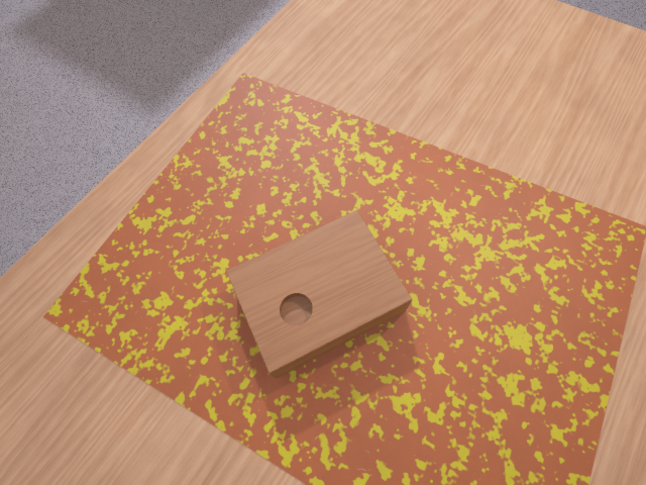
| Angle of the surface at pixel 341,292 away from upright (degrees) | 90 |
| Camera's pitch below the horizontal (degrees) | 66 |
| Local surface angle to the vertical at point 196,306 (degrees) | 90 |
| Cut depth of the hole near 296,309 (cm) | 0.8 |
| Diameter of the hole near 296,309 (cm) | 2.3 |
